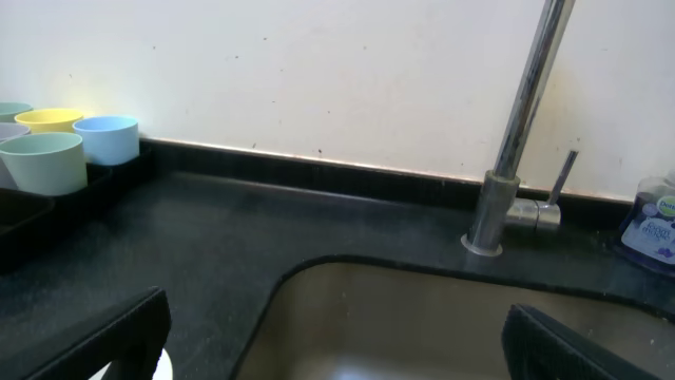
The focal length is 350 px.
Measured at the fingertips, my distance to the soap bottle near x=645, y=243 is 42.8 cm.
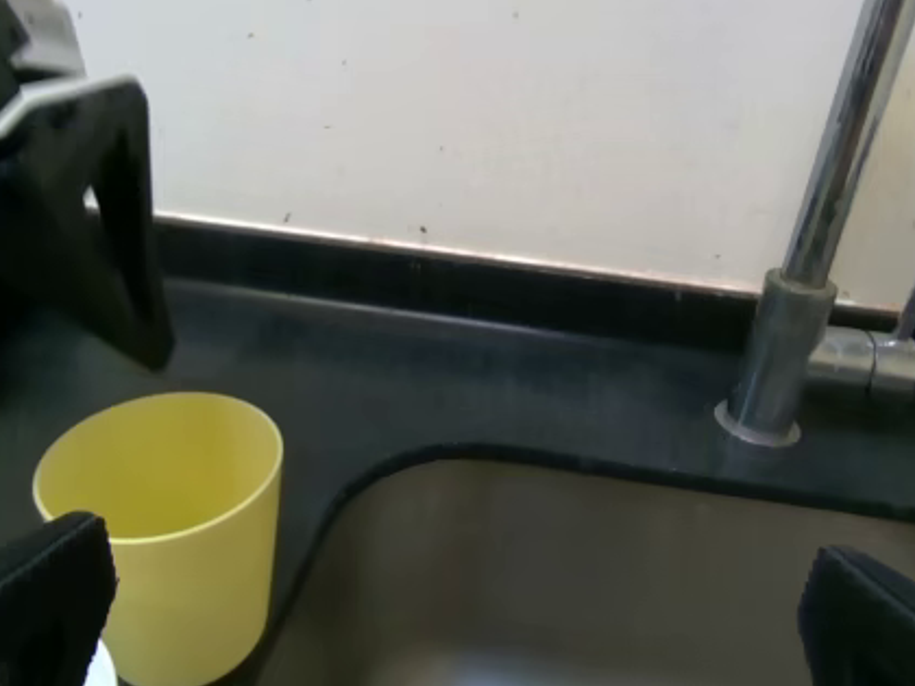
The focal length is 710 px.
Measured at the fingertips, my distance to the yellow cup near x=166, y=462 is 18.6 cm.
